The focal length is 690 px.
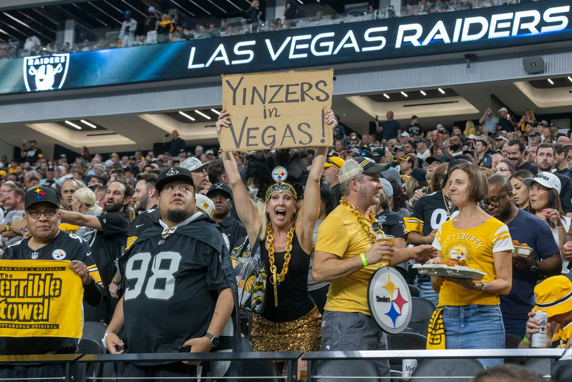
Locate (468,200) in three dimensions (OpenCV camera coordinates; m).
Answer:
(1.00, 0.05, 3.80)

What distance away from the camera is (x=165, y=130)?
25.7 m

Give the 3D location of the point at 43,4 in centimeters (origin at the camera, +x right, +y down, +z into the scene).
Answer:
(-918, -708, 2617)

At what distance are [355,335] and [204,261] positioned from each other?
91cm

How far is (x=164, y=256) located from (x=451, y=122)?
19748 mm

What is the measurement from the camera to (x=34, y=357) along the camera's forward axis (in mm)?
3209

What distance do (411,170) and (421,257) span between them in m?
7.26

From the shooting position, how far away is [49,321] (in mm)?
4281

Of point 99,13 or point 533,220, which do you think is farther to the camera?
point 99,13

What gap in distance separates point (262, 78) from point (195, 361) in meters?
2.12

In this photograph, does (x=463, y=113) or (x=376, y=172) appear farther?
(x=463, y=113)

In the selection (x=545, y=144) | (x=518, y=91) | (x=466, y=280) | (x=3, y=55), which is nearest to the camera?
(x=466, y=280)

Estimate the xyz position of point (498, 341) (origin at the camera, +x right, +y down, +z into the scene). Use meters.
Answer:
(1.10, 0.78, 3.59)

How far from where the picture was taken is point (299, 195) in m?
4.46

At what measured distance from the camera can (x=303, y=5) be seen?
25.5 meters

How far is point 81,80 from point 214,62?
196 inches

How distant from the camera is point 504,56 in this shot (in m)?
18.6

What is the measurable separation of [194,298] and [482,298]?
1.53 metres

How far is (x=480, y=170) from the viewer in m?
3.85

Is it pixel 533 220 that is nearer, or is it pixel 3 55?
pixel 533 220

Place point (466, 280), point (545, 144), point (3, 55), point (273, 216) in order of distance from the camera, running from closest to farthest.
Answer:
1. point (466, 280)
2. point (273, 216)
3. point (545, 144)
4. point (3, 55)

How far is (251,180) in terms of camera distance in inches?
187

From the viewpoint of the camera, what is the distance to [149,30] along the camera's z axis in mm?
24453
